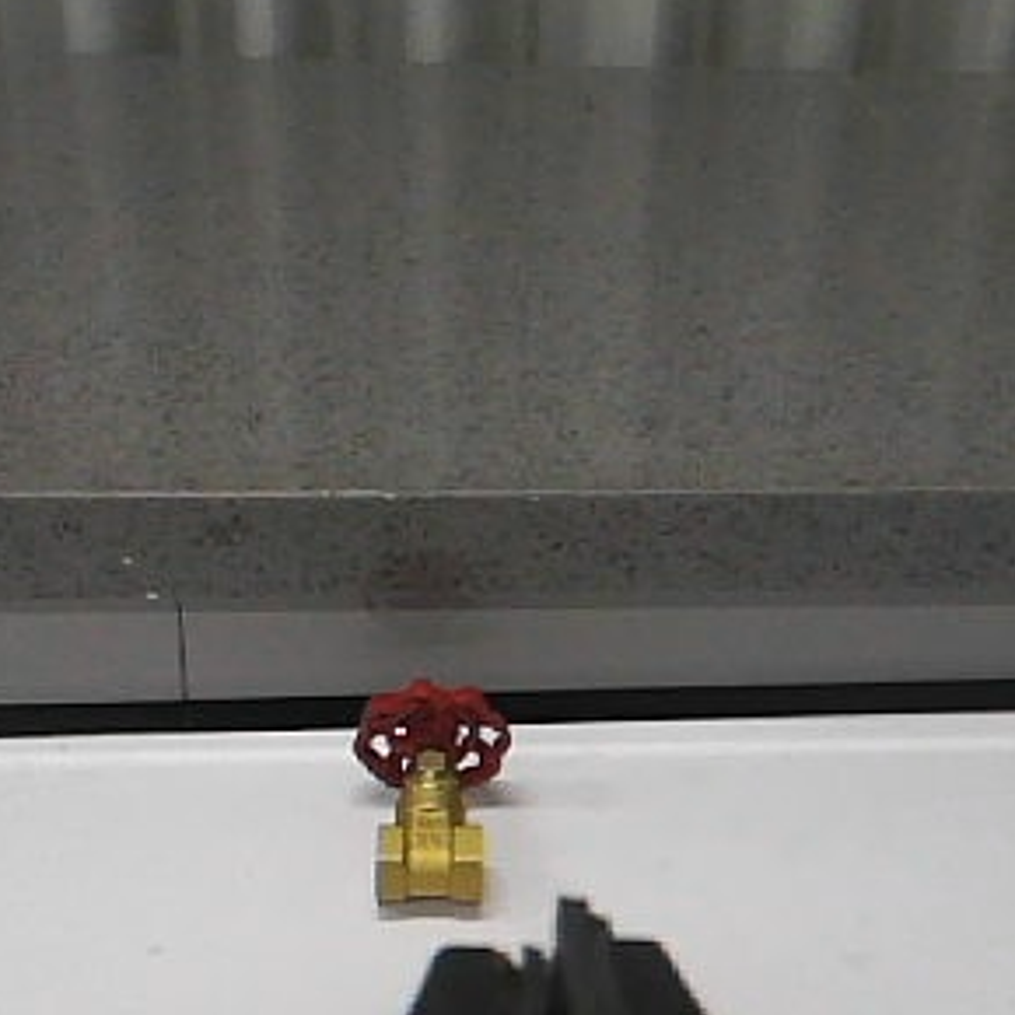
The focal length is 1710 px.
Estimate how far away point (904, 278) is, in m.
0.756
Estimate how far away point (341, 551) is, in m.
0.574
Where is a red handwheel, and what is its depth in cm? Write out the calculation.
Location: (418, 719)
Edges: (358, 735), (508, 729)
Span in pixels = sqrt((508 - 358)**2 + (735 - 729)**2) = 150 px
Real span ~ 5.0 cm
Distance = focal length * real span / span in pixels = 1710 * 5.0 / 150 = 57.0 cm
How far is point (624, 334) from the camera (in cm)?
69.0
